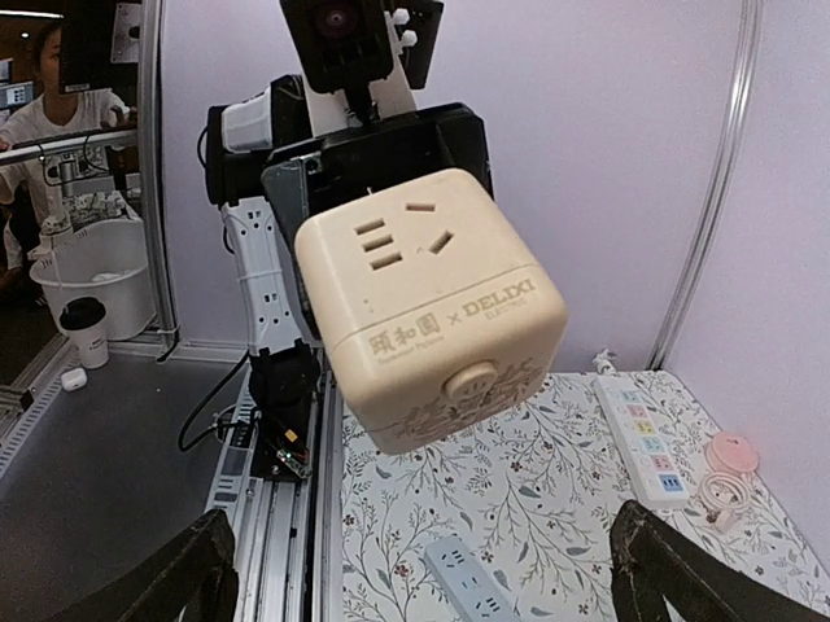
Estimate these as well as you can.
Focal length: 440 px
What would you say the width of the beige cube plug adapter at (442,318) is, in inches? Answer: Roughly 2.1in.
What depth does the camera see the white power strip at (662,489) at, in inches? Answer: Roughly 20.9in.
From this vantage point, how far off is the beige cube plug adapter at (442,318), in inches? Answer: Roughly 3.7in.
